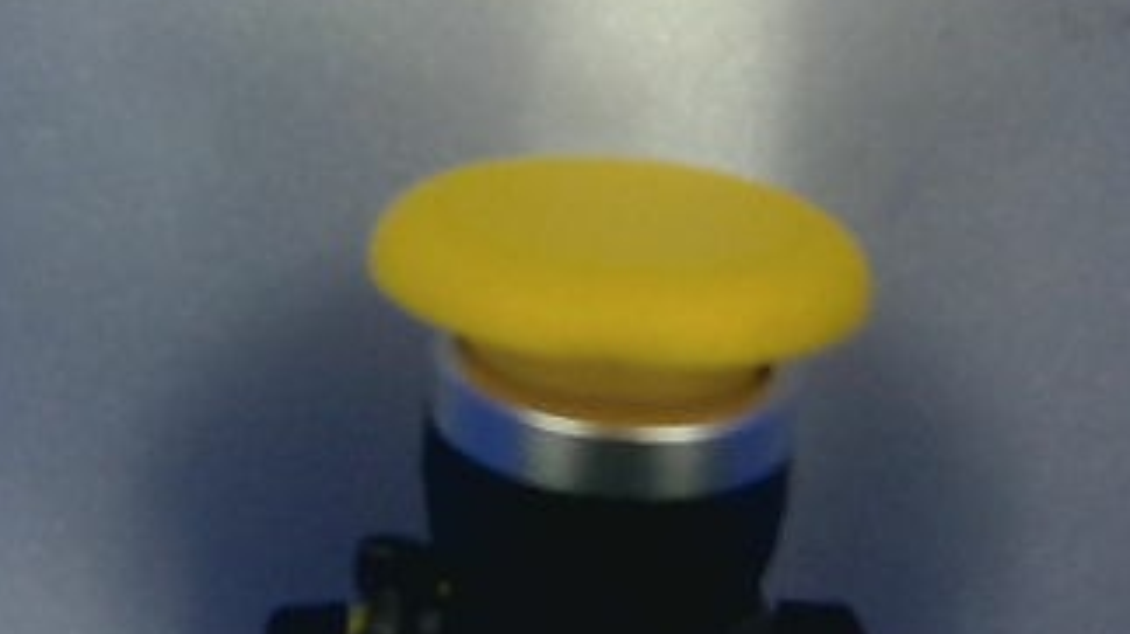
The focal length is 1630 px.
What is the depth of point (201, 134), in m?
0.18
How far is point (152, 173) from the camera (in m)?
0.18
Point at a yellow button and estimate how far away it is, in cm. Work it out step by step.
Position in the image: (617, 278)
Endpoints: (370, 256), (865, 305)
Apparent size = √((865 - 370)² + (305 - 256)²) = 497 px
Actual size ≈ 4.7 cm
Depth = focal length × actual size / apparent size = 1630 × 4.7 / 497 = 15.4 cm
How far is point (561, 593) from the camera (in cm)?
13.5
